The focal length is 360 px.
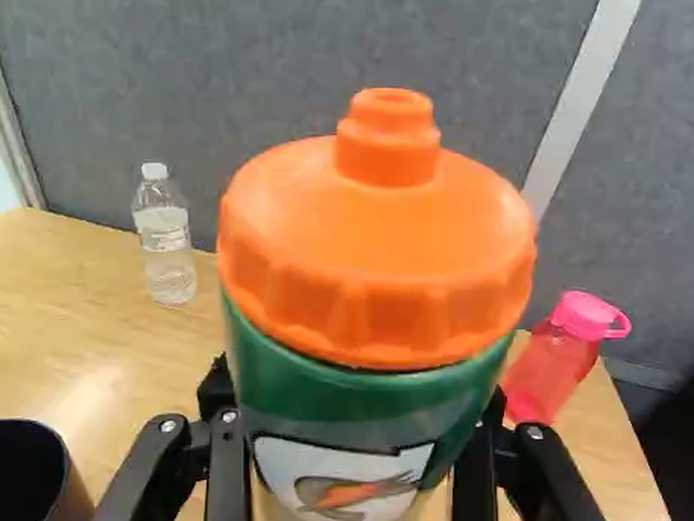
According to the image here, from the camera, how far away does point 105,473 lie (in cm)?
34.0

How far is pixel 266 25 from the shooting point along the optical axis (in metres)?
0.465

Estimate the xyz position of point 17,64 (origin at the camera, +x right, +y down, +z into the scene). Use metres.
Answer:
(-0.527, -0.313, 0.576)

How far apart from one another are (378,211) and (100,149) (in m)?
0.724

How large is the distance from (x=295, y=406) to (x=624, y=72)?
0.519 metres

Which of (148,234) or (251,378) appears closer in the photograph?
(251,378)

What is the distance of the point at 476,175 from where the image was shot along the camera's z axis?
73mm

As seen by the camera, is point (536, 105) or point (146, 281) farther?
point (146, 281)

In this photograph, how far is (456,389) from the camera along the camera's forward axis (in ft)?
0.210

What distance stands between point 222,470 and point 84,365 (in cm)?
43.3

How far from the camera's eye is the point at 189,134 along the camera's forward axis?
569 mm

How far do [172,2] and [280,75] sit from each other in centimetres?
16.5

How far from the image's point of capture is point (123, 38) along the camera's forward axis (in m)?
0.517

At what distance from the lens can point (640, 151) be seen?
437mm

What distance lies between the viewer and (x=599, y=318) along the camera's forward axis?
35.0cm

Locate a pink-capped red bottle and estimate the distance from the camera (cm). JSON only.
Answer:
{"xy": [555, 360], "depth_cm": 37.8}

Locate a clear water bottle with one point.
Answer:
[166,237]

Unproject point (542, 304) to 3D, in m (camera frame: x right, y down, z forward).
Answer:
(0.313, 0.071, 0.580)

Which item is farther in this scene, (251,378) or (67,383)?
(67,383)

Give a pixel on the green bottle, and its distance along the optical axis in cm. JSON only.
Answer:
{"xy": [368, 395], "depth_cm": 6.1}
